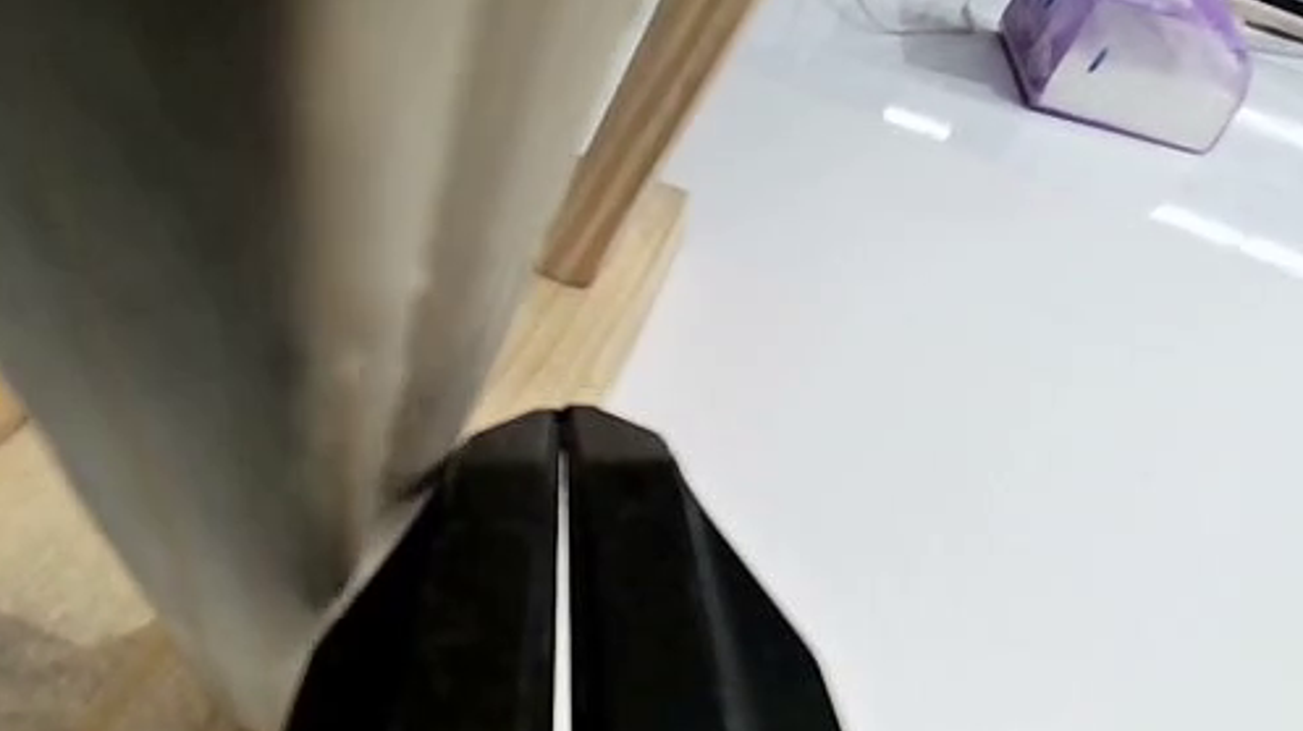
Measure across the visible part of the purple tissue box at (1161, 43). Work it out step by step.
True span: about 12.8 cm
Edge pixels: (1011, 3), (1249, 67)
Span in pixels = sqrt((1249 - 1011)^2 + (67 - 3)^2) = 246 px
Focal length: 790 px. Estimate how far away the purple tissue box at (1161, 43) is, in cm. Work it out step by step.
Depth = focal length * true span / span in pixels = 790 * 12.8 / 246 = 41.1 cm
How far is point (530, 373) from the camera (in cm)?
20.8
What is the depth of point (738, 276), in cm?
27.8
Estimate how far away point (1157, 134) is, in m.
0.416
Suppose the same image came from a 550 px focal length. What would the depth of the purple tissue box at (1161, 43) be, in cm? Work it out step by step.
Depth = focal length * true span / span in pixels = 550 * 12.8 / 246 = 28.6 cm
